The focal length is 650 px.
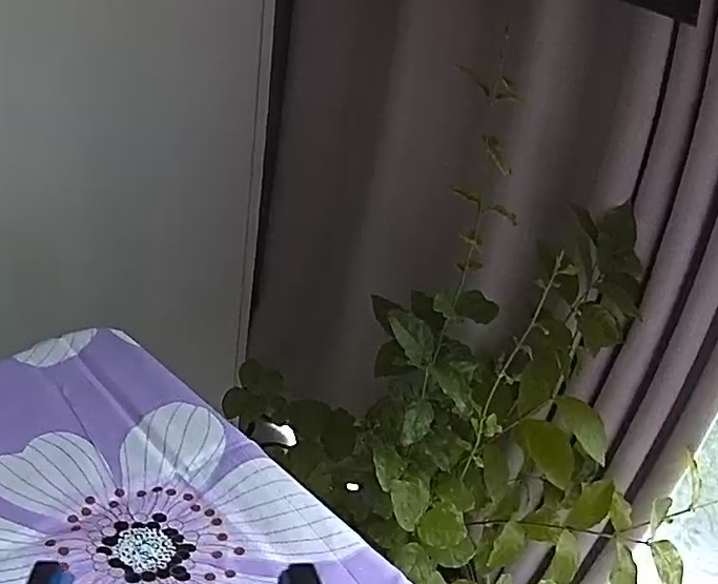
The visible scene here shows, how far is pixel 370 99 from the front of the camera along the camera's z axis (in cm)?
81.5

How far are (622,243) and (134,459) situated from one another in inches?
21.40

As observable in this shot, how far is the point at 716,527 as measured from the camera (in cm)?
121.3

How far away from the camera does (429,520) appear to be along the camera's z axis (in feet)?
1.783

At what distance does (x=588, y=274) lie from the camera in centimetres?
66.8

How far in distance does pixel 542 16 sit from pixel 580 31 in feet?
0.140

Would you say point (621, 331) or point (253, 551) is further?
point (621, 331)

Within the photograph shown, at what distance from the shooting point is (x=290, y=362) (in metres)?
1.037

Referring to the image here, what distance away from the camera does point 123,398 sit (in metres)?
0.436

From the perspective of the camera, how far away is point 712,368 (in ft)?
2.068

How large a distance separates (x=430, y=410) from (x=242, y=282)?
1.494ft

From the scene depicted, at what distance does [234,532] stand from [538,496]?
0.538 metres

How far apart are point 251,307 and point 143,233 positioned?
0.317 m

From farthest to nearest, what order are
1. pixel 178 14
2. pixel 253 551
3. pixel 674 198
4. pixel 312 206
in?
pixel 312 206, pixel 178 14, pixel 674 198, pixel 253 551

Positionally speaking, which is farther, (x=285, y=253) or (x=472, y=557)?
(x=285, y=253)

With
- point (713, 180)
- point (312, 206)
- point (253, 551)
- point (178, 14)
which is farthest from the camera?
point (312, 206)

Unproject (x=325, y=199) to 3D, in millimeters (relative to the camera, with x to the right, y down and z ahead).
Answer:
(-44, -130, 905)

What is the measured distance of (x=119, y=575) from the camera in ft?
1.008

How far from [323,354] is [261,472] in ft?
1.941

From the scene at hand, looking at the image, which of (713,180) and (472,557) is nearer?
(713,180)

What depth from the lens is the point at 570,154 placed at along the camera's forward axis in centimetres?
69.1

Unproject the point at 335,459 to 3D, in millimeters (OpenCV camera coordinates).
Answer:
(-23, 179, 683)

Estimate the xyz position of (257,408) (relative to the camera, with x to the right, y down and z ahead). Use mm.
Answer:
(-114, 131, 713)
